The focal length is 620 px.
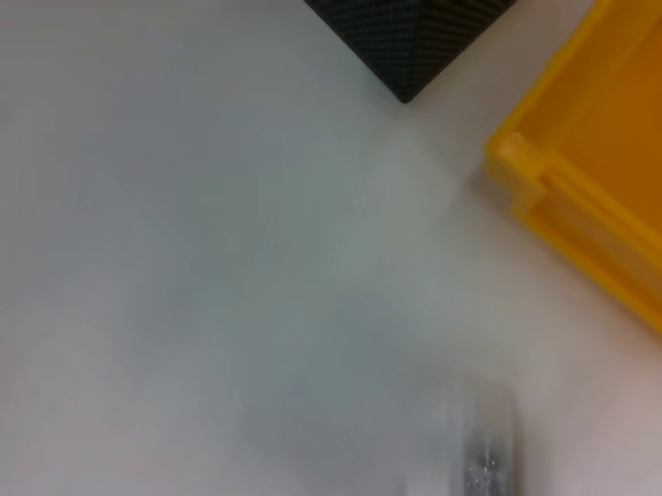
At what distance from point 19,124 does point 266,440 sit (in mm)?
134

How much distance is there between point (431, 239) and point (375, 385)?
51 mm

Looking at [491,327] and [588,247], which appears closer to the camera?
[588,247]

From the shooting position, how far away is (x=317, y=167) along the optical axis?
0.683 ft

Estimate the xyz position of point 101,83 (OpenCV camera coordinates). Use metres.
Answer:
(-0.080, -0.056, 0.213)

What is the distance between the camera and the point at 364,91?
0.689 ft

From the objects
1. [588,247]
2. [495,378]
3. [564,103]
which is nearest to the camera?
[564,103]

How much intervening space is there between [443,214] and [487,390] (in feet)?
0.19

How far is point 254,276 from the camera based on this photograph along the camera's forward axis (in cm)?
20.5

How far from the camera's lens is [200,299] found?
0.673ft

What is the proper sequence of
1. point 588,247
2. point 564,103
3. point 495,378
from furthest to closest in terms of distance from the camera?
point 495,378 > point 588,247 > point 564,103

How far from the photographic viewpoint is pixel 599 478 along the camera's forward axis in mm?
196

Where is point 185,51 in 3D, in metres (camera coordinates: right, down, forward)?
(-0.051, -0.067, 0.214)

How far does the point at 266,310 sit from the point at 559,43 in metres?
0.13

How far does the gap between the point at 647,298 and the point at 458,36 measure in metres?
0.09

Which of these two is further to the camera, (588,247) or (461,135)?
(461,135)

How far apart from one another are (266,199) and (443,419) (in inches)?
3.58

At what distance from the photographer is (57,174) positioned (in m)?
0.21

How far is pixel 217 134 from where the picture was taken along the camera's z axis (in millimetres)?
210

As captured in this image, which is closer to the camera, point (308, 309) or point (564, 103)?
point (564, 103)

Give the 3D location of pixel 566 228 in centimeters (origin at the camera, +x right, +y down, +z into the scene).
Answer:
(6.2, -0.5, 17.2)

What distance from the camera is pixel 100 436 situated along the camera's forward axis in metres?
0.20

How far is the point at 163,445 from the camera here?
201mm
